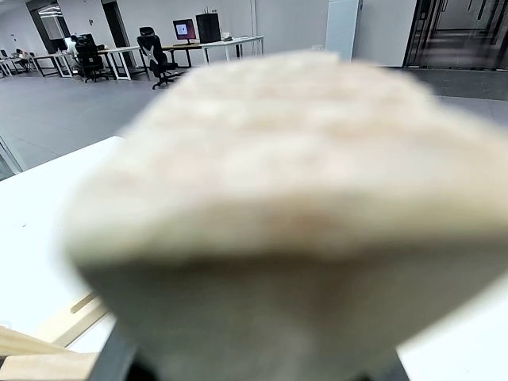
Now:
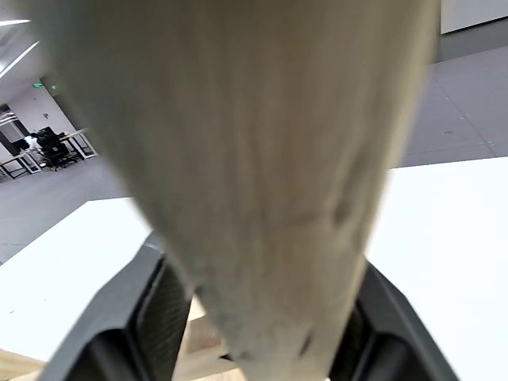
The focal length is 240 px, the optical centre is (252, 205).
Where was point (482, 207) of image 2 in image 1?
hidden
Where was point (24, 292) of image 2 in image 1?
[37, 208]
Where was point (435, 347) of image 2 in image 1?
out of view
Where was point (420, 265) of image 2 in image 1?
hidden
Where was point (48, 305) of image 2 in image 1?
[57, 231]
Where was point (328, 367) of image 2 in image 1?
out of view
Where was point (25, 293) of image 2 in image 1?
[37, 210]
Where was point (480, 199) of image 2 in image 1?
hidden
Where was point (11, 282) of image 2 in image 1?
[26, 193]
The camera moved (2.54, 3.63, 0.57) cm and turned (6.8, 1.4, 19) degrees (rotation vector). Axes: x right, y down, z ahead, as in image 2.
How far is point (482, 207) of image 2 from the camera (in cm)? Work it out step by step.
In image 1: hidden, so can't triangulate
Estimated depth: about 24.7 cm
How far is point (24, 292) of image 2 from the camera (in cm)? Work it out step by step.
In image 1: (37, 208)
Lens distortion: small
Corrected for the turn = (37, 208) rotated by (-6.8, -1.4, -19) degrees = (39, 311)
Shift in y = 311 - 292 = 19 px
Pixels from centre = 311 - 205 = 106 px
Depth = (focal length * move down - pixels from centre * move ahead) / shift = (240 * 3.63 - 106 * 0.57) / 19 = (871.2 - 60.42) / 19 = 810.78 / 19 = 42.7 cm
